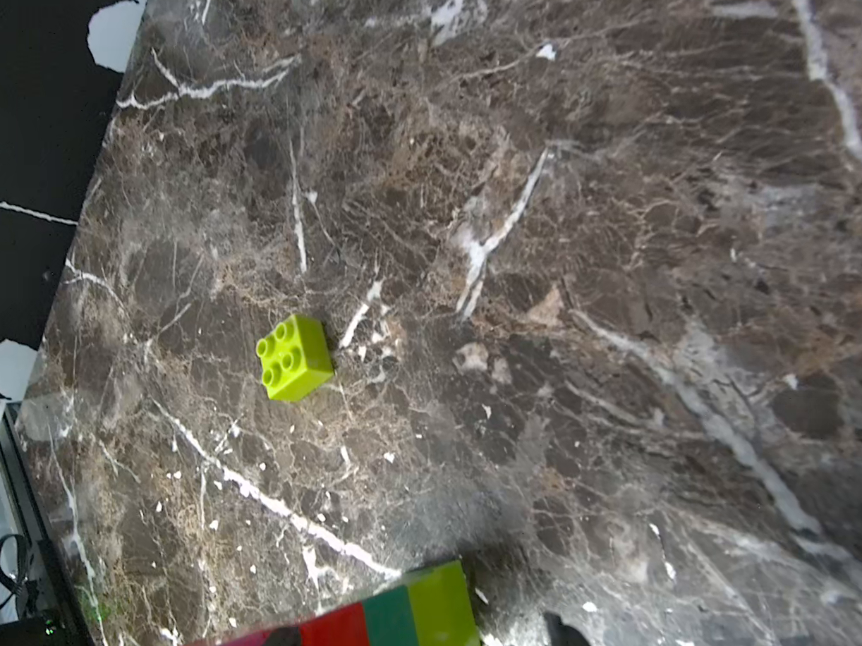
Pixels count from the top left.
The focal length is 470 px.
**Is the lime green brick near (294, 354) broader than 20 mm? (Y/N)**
Y

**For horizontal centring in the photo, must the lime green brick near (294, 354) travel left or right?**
right

